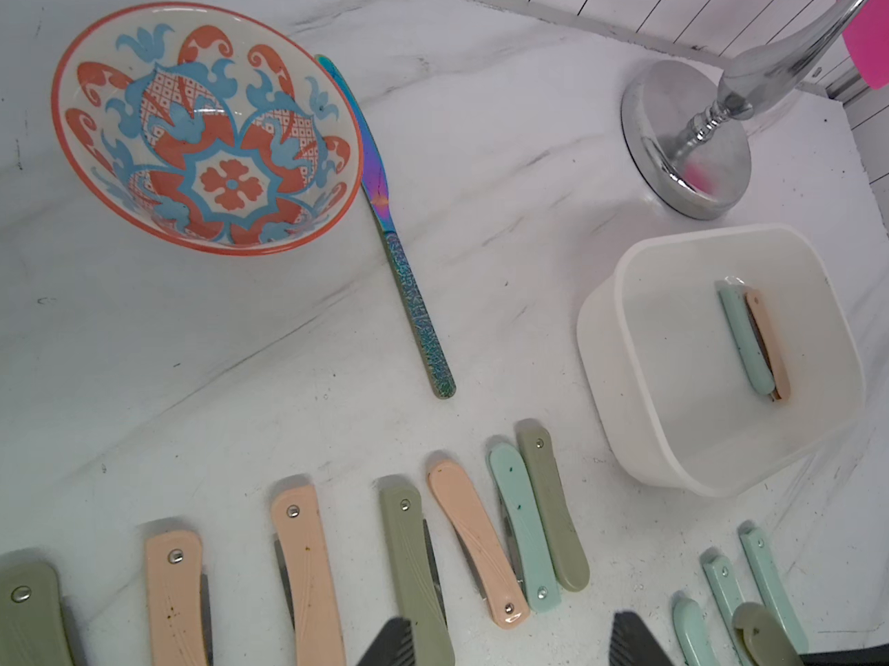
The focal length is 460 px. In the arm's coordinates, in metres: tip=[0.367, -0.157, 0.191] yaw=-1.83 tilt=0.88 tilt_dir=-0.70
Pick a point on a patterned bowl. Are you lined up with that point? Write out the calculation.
Patterned bowl: pixel (203, 121)
Spot straight below the gripper: (345, 568)
Gap right in the picture ≈ -0.096 m
Gap up in the picture ≈ 0.215 m
Picture right, in the arm's axes = (cos(yaw), sin(yaw)) = (cos(-1.83), sin(-1.83)) = (-0.256, -0.967)
Picture up, in the arm's axes = (-sin(yaw), cos(yaw)) = (0.967, -0.256)
Move = gap right × picture right + gap up × picture up = -0.096 × (-0.256, -0.967) + 0.215 × (0.967, -0.256) = (0.232, 0.038) m
Goal = tip + move = (0.367, -0.157) + (0.232, 0.038) = (0.599, -0.119) m
Length of the move = √(0.232² + 0.038²) = 0.235 m
Lined up (within 0.02 m)? 0.235 ≥ 0.02, so no
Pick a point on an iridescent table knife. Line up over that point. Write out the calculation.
Iridescent table knife: pixel (382, 210)
Spot straight below the gripper: (345, 568)
Gap right in the picture ≈ 0.004 m
Gap up in the picture ≈ 0.201 m
Picture right, in the arm's axes = (cos(yaw), sin(yaw)) = (cos(-1.83), sin(-1.83)) = (-0.256, -0.967)
Picture up, in the arm's axes = (-sin(yaw), cos(yaw)) = (0.967, -0.256)
Move = gap right × picture right + gap up × picture up = 0.004 × (-0.256, -0.967) + 0.201 × (0.967, -0.256) = (0.193, -0.055) m
Goal = tip + move = (0.367, -0.157) + (0.193, -0.055) = (0.560, -0.212) m
Length of the move = √(0.193² + (-0.055)²) = 0.201 m
Lined up before moving (within 0.02 m)? 0.201 ≥ 0.02, so no
